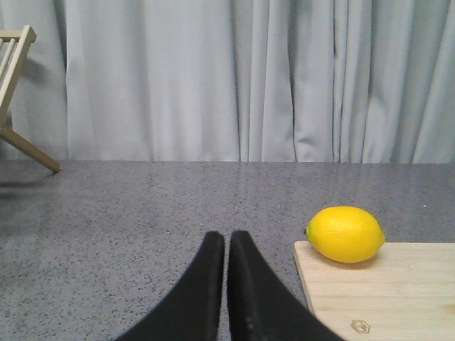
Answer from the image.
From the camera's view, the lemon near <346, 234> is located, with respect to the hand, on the right.
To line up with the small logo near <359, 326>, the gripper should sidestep right.
